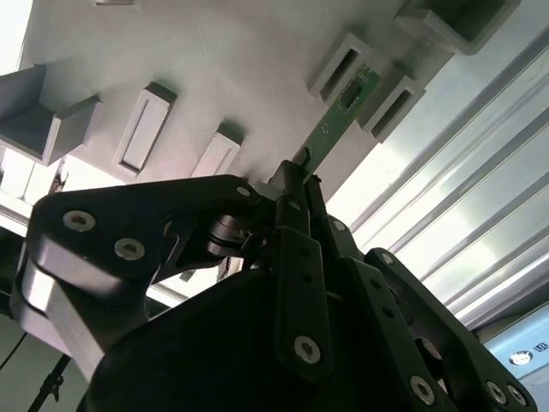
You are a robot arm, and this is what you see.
### Depth to the fixture plate at (258, 51), please. No need to be exact. Write numbers in words.
one hundred eighty-nine millimetres

### is the surface at (63, 207) further away than 30 millimetres from cam
Write 1 for yes and 0 for no.
1

### Let me know the depth of the surface at (294, 382). No need to be exact. Write numbers in words.
sixty-one millimetres

